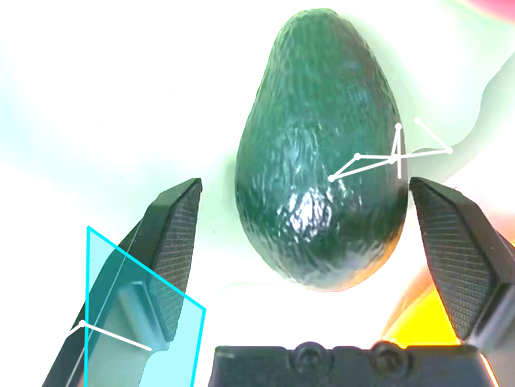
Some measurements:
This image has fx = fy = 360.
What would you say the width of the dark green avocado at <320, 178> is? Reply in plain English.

roughly 0.054m

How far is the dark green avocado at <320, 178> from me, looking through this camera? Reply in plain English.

Roughly 0.100m from the viewpoint.

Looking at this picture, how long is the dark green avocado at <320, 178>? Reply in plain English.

I'd say 0.092m.

